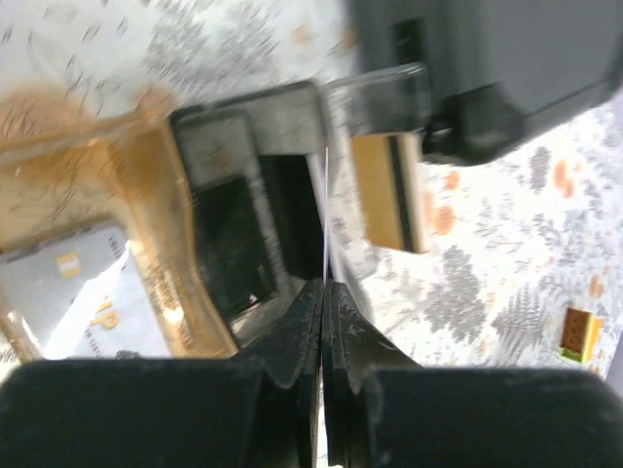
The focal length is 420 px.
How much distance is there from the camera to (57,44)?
7.78 inches

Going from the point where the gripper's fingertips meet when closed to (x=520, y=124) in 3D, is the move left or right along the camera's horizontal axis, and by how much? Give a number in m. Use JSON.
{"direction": "right", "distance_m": 0.127}

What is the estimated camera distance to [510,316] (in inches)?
19.97

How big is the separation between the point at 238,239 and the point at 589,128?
55.3 centimetres

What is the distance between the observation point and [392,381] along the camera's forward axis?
3.2 cm

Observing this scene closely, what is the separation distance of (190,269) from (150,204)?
43 millimetres

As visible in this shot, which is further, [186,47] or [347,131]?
[347,131]

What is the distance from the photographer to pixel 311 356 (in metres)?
0.080

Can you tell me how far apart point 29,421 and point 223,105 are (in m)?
0.165

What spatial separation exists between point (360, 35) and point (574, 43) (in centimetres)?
14.9

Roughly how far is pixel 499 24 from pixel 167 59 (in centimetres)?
18.7

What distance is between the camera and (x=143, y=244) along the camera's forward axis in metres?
0.232

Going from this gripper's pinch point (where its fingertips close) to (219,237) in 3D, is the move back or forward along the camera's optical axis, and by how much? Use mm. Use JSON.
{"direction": "forward", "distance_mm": 108}

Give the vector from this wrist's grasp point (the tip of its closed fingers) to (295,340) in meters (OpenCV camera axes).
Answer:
(-0.009, 0.002, -0.061)

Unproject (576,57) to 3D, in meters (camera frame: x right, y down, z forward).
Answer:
(0.187, -0.124, 0.284)

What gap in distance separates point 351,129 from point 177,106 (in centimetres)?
12.7

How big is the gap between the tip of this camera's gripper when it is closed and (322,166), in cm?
9.6

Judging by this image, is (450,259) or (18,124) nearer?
(18,124)

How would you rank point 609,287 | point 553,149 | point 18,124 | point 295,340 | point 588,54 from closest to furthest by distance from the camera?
point 295,340 → point 18,124 → point 588,54 → point 553,149 → point 609,287

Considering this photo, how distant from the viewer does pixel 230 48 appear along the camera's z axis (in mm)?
246

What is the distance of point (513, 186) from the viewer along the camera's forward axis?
1.522ft

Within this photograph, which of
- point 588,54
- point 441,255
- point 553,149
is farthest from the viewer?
point 553,149

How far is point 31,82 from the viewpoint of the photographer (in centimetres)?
19.4

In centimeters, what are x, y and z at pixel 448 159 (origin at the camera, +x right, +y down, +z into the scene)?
(9.1, -4.9, 27.3)

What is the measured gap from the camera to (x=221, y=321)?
0.262 meters

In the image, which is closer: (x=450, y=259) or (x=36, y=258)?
(x=36, y=258)

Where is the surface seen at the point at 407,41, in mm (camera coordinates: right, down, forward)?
(59, -118, 255)
